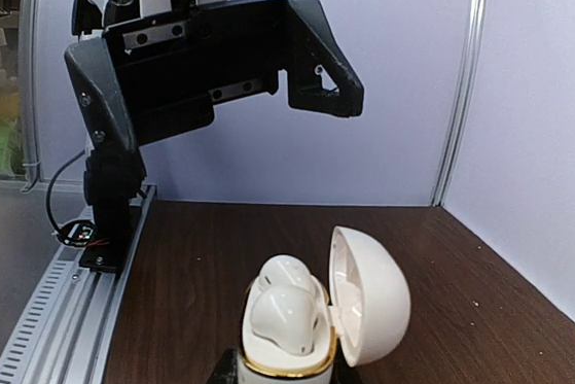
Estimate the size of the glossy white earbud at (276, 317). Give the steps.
True size ~ 1.4 cm
Endpoints: (251, 314), (315, 323)
Size in pixels = sqrt((315 - 251)**2 + (323 - 314)**2) = 65 px
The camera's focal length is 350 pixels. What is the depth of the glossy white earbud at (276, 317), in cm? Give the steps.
Distance = focal length * true size / size in pixels = 350 * 1.4 / 65 = 7.5 cm
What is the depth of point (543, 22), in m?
0.523
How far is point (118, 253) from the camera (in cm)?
48.2
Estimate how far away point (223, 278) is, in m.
0.488
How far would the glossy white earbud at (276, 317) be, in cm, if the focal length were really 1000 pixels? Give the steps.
Distance = focal length * true size / size in pixels = 1000 * 1.4 / 65 = 21.5 cm
